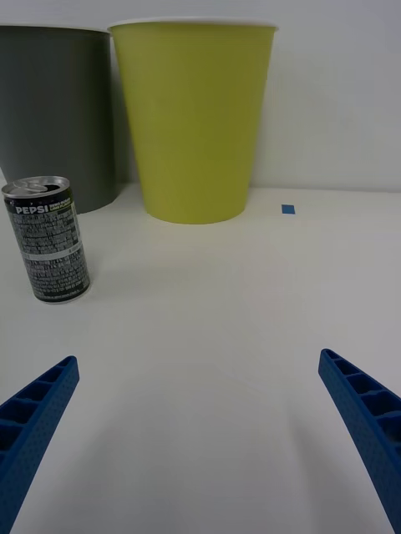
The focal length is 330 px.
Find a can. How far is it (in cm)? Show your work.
Pixel: (48, 239)
Edge pixels: (33, 177), (62, 301)
Size in pixels = sqrt((62 - 33)^2 + (301 - 177)^2) = 127 px
Real size ≈ 11.2 cm
Distance from the camera = focal length * real size / size in pixels = 330 * 11.2 / 127 = 29.1 cm
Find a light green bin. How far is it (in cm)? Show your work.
Pixel: (193, 117)
Edge pixels: (185, 224), (192, 20)
Size in pixels = sqrt((192 - 185)^2 + (224 - 20)^2) = 204 px
Real size ≈ 22.6 cm
Distance from the camera = focal length * real size / size in pixels = 330 * 22.6 / 204 = 36.6 cm
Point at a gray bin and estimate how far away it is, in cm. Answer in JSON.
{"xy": [58, 108], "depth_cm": 40.2}
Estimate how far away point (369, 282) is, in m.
0.328
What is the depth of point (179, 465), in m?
0.177
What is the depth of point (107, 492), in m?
0.165
